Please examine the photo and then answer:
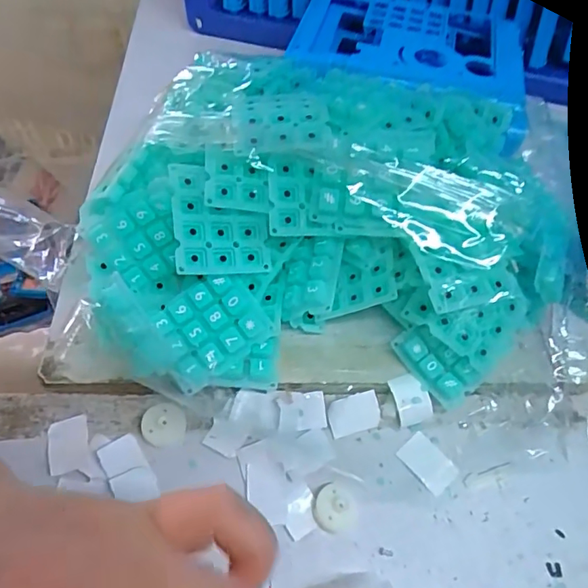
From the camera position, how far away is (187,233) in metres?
0.271

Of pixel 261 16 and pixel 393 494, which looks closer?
pixel 393 494

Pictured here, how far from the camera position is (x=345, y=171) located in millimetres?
266

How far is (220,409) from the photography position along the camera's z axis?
0.949ft

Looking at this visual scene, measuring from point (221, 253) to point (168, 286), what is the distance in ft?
0.166

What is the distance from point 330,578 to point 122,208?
215 millimetres

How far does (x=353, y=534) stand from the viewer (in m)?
0.258

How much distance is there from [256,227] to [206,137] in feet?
0.174

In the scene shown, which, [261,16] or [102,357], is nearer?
[102,357]

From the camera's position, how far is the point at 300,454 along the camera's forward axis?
0.274m

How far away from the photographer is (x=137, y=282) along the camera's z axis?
292 mm

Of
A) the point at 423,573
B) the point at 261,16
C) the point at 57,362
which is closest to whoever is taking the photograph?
the point at 423,573

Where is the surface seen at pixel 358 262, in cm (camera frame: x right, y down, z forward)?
(3.7, -1.8, 29.3)

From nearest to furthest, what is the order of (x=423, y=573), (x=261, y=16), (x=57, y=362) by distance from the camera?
(x=423, y=573) → (x=57, y=362) → (x=261, y=16)

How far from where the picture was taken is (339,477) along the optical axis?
0.891ft

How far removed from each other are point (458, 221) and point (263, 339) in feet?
0.390

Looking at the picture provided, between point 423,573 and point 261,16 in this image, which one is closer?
point 423,573

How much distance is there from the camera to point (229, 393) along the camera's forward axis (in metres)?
0.289

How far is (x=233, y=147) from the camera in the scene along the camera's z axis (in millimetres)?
264

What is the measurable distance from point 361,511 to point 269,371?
86 millimetres

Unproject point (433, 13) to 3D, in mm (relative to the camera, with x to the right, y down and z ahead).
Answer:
(110, -222, 407)

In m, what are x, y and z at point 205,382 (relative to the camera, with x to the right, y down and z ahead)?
(-0.047, 0.047, 0.276)

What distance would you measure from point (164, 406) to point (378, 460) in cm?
12.0
